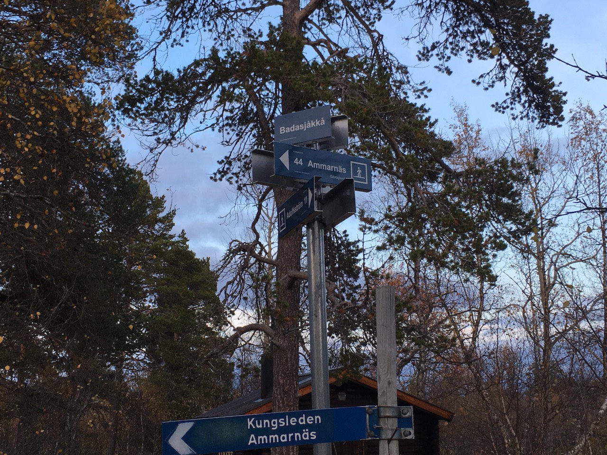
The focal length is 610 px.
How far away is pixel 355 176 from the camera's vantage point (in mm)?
4613

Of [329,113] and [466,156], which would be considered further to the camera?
[466,156]

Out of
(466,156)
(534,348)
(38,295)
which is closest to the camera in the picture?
(534,348)

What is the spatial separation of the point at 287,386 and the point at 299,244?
9.15 feet

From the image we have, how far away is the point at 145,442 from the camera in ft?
103

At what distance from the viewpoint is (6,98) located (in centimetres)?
1099

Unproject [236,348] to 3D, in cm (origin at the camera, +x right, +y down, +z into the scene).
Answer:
(-121, 219, 1103)

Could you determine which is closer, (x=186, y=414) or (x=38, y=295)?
(x=38, y=295)

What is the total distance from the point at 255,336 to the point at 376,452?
21.2ft

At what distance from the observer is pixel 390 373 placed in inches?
136

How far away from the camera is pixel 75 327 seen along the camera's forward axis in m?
15.2

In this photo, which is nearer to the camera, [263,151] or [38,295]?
[263,151]

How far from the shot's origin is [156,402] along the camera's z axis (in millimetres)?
31469

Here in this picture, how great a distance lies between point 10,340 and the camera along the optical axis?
1238 cm

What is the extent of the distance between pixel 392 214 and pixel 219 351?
4.08m

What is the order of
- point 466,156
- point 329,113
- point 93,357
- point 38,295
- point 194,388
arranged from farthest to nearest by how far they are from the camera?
point 194,388 → point 466,156 → point 93,357 → point 38,295 → point 329,113

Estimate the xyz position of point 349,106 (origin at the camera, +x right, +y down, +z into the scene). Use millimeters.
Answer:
(707, -1845, 9297)

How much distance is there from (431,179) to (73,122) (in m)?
6.51

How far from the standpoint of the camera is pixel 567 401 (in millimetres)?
11523

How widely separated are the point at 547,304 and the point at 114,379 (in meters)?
17.1

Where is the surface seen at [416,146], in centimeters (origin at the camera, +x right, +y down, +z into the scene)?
(204, -146, 1101)

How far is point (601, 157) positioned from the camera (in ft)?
65.1

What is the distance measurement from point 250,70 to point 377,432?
321 inches
